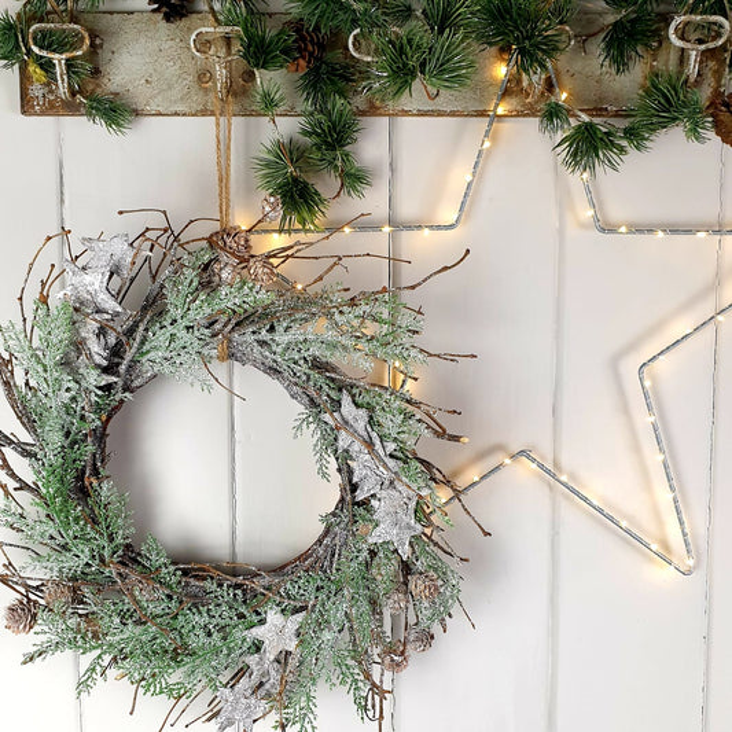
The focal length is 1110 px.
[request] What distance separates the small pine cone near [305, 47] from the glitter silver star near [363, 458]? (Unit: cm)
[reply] 38.1 centimetres
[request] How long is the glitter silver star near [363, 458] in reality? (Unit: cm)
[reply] 9.6 centimetres
